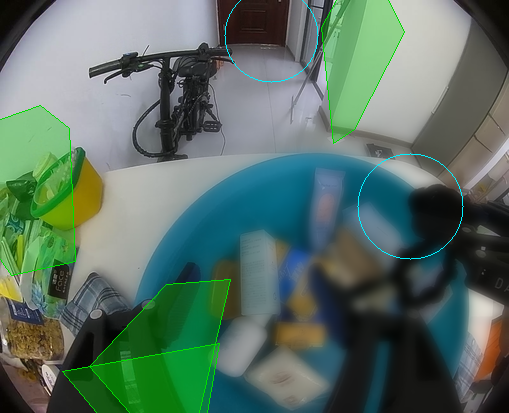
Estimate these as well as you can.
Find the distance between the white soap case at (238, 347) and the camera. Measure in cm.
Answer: 15.1 centimeters
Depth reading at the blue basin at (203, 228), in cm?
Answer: 15.3 centimeters
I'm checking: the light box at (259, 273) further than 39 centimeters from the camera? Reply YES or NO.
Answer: NO
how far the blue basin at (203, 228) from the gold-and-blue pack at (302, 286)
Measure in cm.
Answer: 10.7 centimeters
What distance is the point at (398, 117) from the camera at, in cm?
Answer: 116.7 centimeters
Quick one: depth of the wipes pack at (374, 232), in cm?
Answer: 16.7 centimeters
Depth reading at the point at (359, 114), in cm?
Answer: 125.9 centimeters
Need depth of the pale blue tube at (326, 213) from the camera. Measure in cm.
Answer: 19.9 centimeters
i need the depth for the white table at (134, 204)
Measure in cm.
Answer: 25.8 centimeters
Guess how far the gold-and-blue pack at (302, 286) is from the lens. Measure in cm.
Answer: 17.6 centimeters
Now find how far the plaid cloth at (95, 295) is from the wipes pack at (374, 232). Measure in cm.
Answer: 33.3 centimeters
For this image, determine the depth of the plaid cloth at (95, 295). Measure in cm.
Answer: 17.2 centimeters
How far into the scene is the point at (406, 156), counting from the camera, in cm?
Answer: 137.4 centimeters
